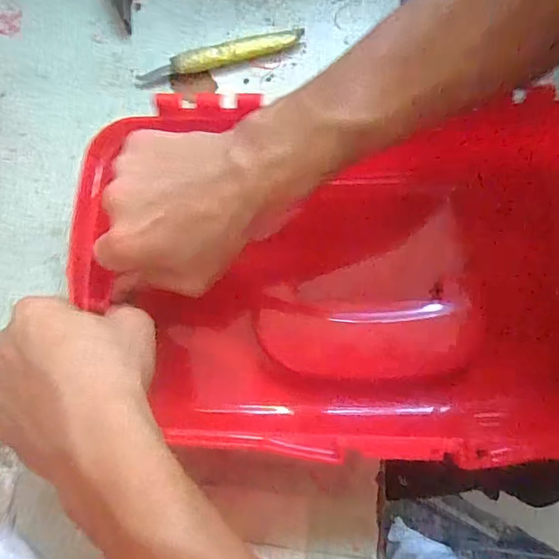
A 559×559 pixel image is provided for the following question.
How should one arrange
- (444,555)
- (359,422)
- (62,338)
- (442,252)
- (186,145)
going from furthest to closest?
(444,555), (442,252), (359,422), (186,145), (62,338)

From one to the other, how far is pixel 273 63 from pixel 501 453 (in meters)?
0.338

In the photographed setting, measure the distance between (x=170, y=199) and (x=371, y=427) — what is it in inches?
7.33

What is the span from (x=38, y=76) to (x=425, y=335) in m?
0.375

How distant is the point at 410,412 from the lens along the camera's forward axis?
1.019ft

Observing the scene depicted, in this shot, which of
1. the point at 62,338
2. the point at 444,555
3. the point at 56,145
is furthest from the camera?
the point at 444,555

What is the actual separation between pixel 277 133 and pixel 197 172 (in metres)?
0.048

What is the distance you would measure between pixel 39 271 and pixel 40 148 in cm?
10.4

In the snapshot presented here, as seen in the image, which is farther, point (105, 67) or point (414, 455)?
point (105, 67)

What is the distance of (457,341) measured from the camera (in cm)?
32.4

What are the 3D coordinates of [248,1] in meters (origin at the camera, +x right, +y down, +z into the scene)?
(-0.027, -0.248, 0.435)

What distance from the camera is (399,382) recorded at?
0.319 metres

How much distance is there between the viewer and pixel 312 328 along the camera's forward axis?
1.107ft

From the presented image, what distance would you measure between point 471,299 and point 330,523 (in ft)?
0.565

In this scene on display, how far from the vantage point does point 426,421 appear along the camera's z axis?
0.306 metres

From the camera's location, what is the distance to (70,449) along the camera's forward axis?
0.673 ft

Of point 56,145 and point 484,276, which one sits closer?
point 484,276

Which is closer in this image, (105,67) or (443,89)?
(443,89)

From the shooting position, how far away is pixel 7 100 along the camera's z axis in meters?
0.402

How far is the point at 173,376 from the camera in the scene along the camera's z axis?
328 mm

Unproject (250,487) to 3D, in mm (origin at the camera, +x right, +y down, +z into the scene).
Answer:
(-19, 133, 311)

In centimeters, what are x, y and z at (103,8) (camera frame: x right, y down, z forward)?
(-15.4, -23.7, 42.7)

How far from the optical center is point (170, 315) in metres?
0.340
